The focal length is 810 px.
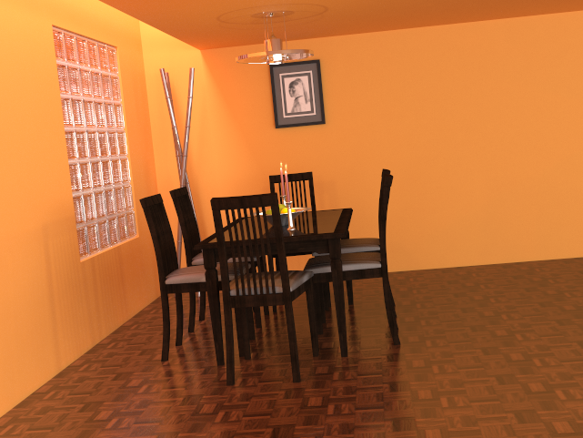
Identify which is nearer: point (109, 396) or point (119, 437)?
point (119, 437)

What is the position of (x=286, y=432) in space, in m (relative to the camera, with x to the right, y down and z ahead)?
(-0.02, 0.74, 2.81)

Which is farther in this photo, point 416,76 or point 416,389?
point 416,76

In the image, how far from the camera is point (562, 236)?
5690mm

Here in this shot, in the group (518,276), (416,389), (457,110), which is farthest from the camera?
(457,110)

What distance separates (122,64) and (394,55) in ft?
6.15

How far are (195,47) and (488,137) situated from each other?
2.19m

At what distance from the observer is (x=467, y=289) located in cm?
496

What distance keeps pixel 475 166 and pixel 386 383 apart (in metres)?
2.82

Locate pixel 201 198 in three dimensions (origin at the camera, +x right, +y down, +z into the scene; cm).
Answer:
(-66, -15, 592)

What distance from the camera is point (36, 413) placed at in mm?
3305

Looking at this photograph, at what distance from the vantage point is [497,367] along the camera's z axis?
130 inches

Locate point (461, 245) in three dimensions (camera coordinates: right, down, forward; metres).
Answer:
(1.22, 0.19, 5.77)

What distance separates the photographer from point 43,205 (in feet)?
12.8

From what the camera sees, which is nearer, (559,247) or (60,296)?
(60,296)

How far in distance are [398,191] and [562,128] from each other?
122 cm

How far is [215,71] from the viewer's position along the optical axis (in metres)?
5.81

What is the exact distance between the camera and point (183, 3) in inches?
154

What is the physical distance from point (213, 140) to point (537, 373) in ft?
10.9

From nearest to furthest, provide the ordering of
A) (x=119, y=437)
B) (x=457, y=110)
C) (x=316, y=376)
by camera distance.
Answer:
(x=119, y=437) < (x=316, y=376) < (x=457, y=110)

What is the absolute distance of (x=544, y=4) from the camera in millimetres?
5045

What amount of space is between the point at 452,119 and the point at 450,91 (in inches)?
7.8

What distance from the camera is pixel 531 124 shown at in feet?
18.5
